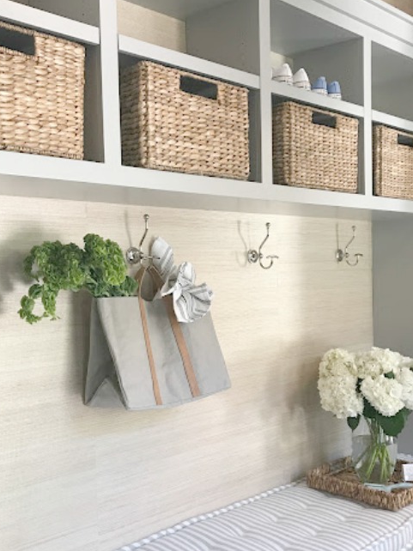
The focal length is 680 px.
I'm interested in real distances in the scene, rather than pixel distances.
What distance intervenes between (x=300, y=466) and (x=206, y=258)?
0.87 metres

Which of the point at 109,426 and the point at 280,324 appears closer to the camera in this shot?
the point at 109,426

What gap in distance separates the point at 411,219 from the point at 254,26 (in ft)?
3.72

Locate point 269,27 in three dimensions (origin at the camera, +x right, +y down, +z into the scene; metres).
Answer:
(0.17, -0.66, 1.85)

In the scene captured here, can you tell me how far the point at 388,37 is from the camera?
230cm

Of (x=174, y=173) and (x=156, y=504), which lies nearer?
(x=174, y=173)

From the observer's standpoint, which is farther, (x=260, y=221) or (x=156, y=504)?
(x=260, y=221)

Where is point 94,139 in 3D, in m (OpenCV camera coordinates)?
(-0.24, -0.30, 1.49)

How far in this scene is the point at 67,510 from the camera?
1.71 meters

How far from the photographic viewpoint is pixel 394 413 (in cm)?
213

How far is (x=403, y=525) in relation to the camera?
1968mm

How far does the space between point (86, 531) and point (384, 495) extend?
925mm

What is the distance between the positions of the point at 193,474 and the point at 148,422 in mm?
249

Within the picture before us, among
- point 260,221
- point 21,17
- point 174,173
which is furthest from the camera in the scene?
point 260,221

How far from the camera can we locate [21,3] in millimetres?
1698

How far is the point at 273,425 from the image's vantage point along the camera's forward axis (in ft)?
7.52

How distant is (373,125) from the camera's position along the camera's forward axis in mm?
2306

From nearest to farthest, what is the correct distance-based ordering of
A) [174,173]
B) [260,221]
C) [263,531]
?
[174,173] < [263,531] < [260,221]

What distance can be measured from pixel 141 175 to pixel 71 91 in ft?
0.76

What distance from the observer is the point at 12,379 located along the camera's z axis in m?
1.61

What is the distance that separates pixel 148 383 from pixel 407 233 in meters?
1.42

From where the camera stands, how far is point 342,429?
101 inches

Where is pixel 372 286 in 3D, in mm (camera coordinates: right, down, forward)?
(675, 44, 2767)
